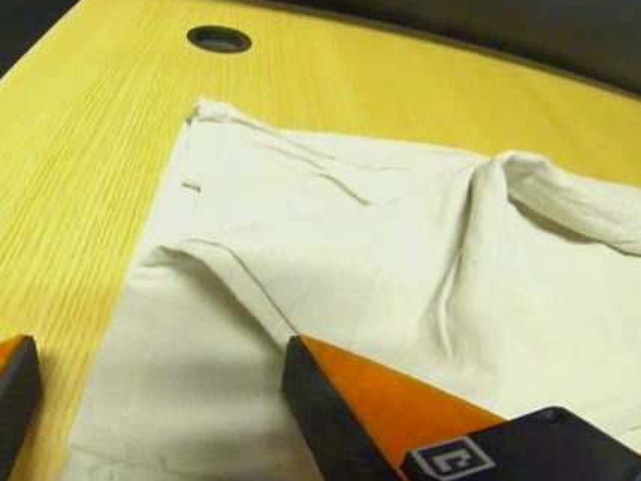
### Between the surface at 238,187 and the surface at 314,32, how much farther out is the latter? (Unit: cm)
18 cm.

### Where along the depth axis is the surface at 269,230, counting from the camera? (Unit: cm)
20 cm.

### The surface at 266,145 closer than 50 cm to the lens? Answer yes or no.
Yes.

